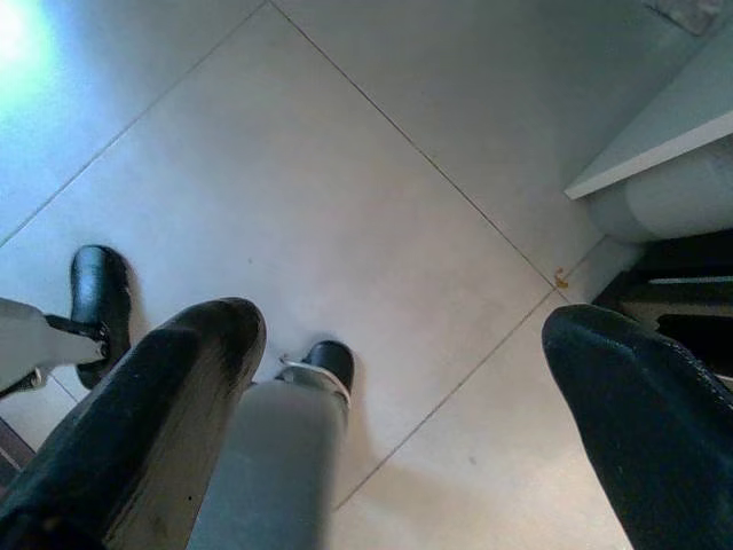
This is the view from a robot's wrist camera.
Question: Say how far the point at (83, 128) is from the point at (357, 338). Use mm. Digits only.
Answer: 468

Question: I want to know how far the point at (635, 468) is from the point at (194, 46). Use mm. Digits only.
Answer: 707

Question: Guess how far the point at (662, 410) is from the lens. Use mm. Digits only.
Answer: 65

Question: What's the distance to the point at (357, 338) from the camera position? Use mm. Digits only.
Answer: 626

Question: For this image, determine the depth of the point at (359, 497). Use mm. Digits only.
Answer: 620

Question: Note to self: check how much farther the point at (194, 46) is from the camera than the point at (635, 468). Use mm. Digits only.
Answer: 555

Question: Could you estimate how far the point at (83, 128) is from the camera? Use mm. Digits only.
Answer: 624

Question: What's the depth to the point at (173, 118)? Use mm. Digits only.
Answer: 627

